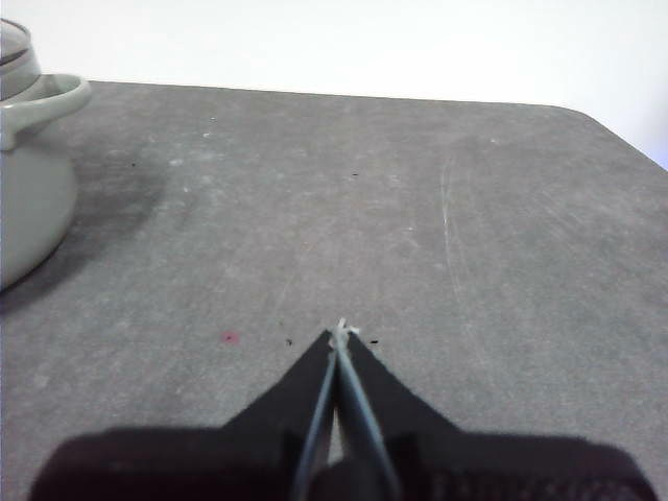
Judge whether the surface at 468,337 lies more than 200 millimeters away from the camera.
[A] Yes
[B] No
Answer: A
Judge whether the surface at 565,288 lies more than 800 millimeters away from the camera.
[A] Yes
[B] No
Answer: B
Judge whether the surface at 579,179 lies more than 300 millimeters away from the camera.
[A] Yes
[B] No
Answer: A
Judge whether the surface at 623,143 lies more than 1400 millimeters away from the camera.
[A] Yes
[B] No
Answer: B
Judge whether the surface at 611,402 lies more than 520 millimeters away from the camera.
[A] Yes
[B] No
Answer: B
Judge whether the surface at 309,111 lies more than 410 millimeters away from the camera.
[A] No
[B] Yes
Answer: B
